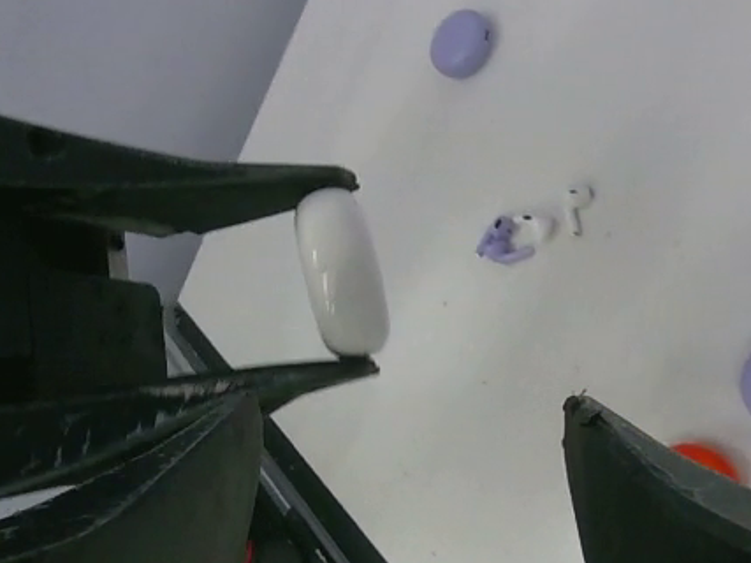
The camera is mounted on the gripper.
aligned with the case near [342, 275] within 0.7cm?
nope

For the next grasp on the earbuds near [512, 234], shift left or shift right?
right

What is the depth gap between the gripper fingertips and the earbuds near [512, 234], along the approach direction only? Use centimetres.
25.3

